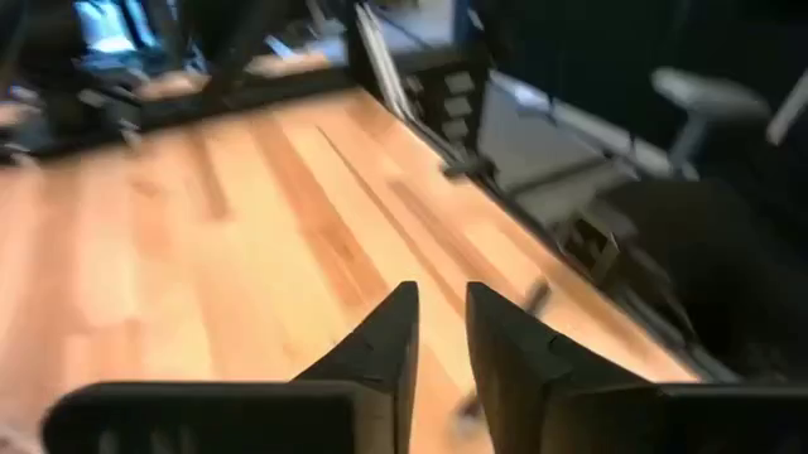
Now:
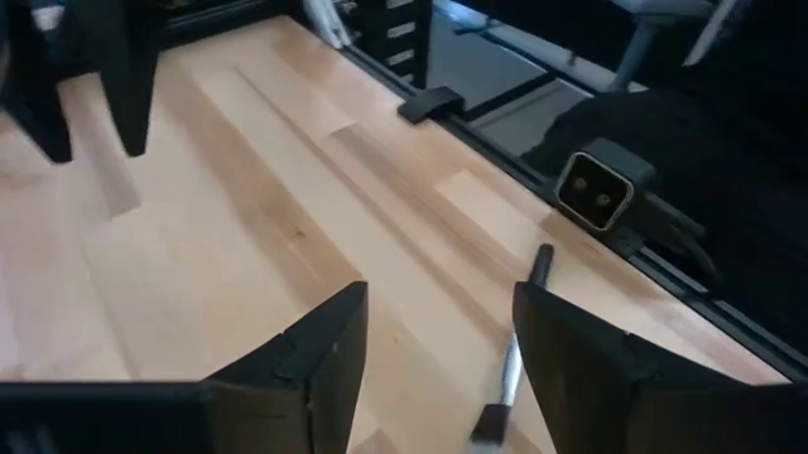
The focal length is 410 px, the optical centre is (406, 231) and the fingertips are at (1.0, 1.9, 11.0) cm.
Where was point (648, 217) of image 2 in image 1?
[632, 268]
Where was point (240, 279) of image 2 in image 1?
[298, 280]
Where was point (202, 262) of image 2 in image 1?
[271, 264]
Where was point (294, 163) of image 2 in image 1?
[352, 201]
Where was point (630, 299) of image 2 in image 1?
[605, 330]
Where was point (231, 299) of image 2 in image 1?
[289, 293]
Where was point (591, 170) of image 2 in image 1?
[586, 227]
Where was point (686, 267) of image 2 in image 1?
[666, 315]
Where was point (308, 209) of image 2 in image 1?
[356, 236]
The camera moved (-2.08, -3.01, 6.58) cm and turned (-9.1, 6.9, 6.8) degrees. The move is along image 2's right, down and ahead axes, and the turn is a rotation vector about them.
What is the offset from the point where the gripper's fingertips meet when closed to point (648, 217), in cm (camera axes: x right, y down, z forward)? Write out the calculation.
Same point in image 1: (632, 268)
Lens distortion: small
Corrected for the turn = (632, 268) rotated by (9.1, -6.9, -6.8) degrees = (571, 180)
Disparity in x = 571 - 648 = -77 px
Pixels from centre = 571 - 406 = 165 px
Depth = (focal length × move right - pixels from centre × move ahead) / disparity = (410 × (-2.08) - 165 × 6.58) / (-77) = (-852.8 - 1085.7) / (-77) = -1938.5 / (-77) = 25.2 cm
Right of the camera = (x - centre x) × depth / focal length = (648 - 406) × 25.2 / 410 = 14.9 cm
Down from the camera = (y - centre y) × depth / focal length = (217 - 231) × 25.2 / 410 = -0.9 cm
From the fingertips = (right, down, depth) - fingertips = (14.9, -0.9, 25.2) - (1.0, 1.9, 11.0) = (13.9, -2.8, 14.2) cm
Between the fingers? no
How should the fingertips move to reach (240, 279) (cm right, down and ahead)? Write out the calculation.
Same point in image 1: (298, 280)
Lens distortion: small
Corrected for the turn = (298, 280) rotated by (9.1, -6.9, -6.8) degrees = (247, 231)
Disparity in y = 231 - 279 = -48 px
Pixels from centre = 231 - 231 = 0 px
Depth = (focal length × move down - pixels from centre × move ahead) / disparity = (410 × (-3.01) - 0 × 6.58) / (-48) = (-1234.1 - 0) / (-48) = -1234.1 / (-48) = 25.7 cm
Right of the camera = (x - centre x) × depth / focal length = (240 - 406) × 25.7 / 410 = -10.4 cm
Down from the camera = (y - centre y) × depth / focal length = (279 - 231) × 25.7 / 410 = 3.0 cm
From the fingertips = (right, down, depth) - fingertips = (-10.4, 3.0, 25.7) - (1.0, 1.9, 11.0) = (-11.4, 1.1, 14.7) cm
Between the fingers? no
